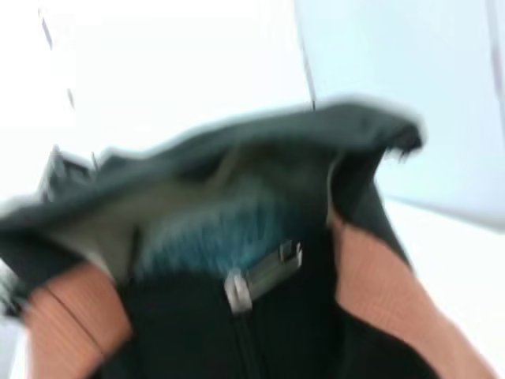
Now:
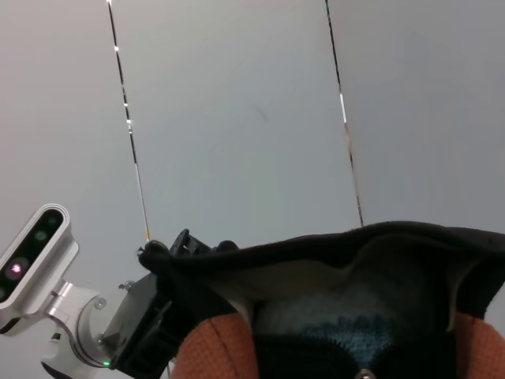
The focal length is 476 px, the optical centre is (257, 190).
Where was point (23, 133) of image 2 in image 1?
out of view
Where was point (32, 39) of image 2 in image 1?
out of view
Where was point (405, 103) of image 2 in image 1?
out of view
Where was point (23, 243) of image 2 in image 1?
out of view
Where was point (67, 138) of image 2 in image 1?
out of view
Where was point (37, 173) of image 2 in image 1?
out of view
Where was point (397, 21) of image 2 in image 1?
out of view
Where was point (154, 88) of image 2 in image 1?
out of view
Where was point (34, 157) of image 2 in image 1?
out of view
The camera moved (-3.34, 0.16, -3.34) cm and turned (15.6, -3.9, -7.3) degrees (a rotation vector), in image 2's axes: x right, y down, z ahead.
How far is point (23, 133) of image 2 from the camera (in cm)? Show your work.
Same point in image 1: out of view, so can't triangulate
Depth ≈ 74.5 cm
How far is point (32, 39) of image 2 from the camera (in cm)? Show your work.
Same point in image 1: out of view, so can't triangulate
Depth ≈ 75.1 cm
